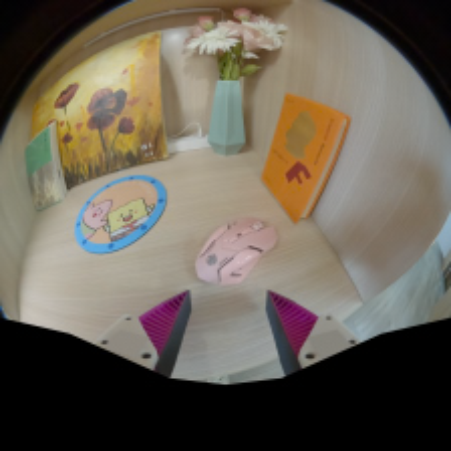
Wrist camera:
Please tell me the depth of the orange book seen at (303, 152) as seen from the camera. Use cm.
about 22.6cm
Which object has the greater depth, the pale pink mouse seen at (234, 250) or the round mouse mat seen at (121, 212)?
the round mouse mat
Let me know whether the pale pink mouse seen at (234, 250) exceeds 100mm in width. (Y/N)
N
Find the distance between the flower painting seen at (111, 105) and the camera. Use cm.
about 27.6cm
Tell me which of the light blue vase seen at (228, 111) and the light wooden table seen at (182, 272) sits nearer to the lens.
the light wooden table
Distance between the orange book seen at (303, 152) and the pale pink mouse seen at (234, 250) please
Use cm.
about 17.3cm
